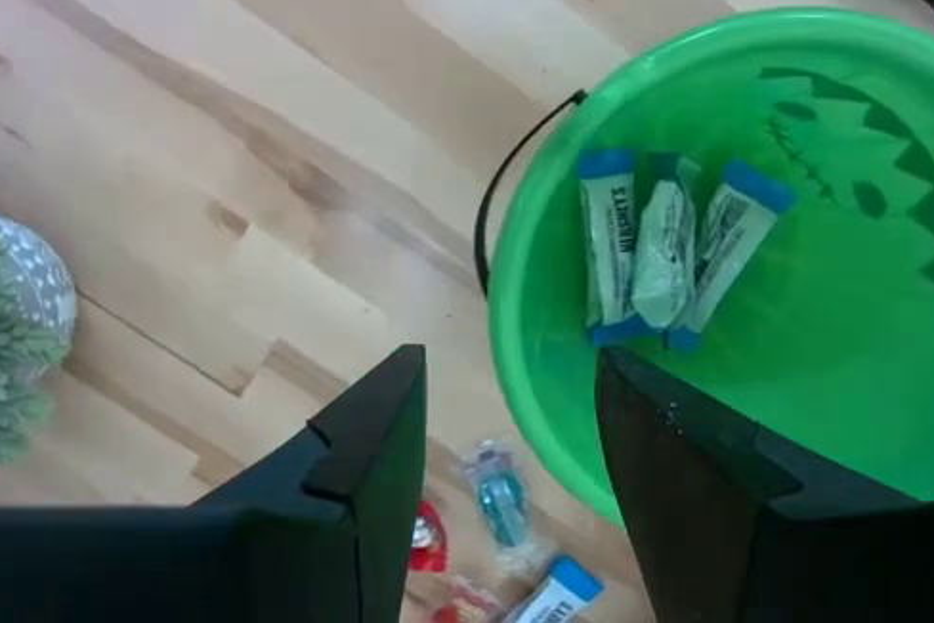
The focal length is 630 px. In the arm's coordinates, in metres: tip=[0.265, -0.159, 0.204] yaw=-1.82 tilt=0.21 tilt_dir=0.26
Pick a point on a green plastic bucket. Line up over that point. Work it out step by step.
Green plastic bucket: pixel (885, 329)
Where the gripper would land: (531, 292)
Offset right in the picture: about 0.133 m
Offset up in the picture: about -0.024 m
Picture right, in the arm's axes = (cos(yaw), sin(yaw)) = (cos(-1.82), sin(-1.82)) = (-0.247, -0.969)
Picture up, in the arm's axes = (-sin(yaw), cos(yaw)) = (0.969, -0.247)
Move = offset right * picture right + offset up * picture up = 0.133 * (-0.247, -0.969) + (-0.024) * (0.969, -0.247) = (-0.056, -0.123) m
New position = tip + move = (0.265, -0.159) + (-0.056, -0.123) = (0.209, -0.282) m
Distance to move = sqrt((-0.056)^2 + (-0.123)^2) = 0.135 m
Lined up before the move (within 0.02 m)? 0.135 >= 0.02, so no
